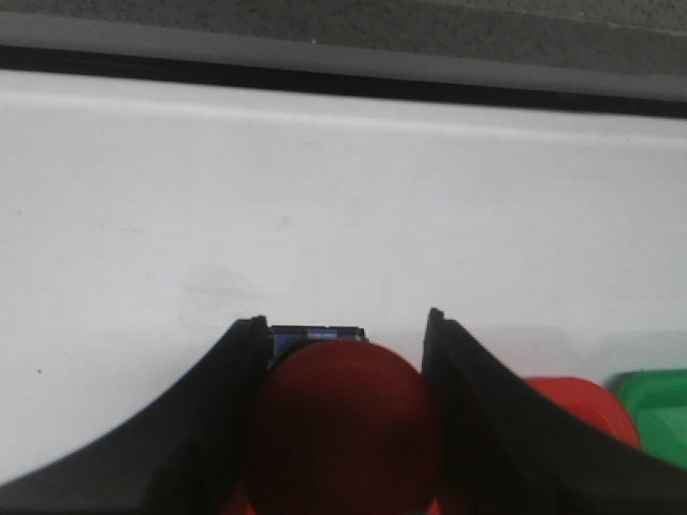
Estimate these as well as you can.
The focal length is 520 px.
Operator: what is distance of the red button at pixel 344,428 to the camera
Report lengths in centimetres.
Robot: 9.4 cm
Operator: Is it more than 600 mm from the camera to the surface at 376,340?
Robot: no
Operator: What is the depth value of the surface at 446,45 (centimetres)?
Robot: 28.7 cm
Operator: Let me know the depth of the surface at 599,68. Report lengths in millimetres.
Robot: 316 mm
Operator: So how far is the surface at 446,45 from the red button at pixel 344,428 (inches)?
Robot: 9.6 in
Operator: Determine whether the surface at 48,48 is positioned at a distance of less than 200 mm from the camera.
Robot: no
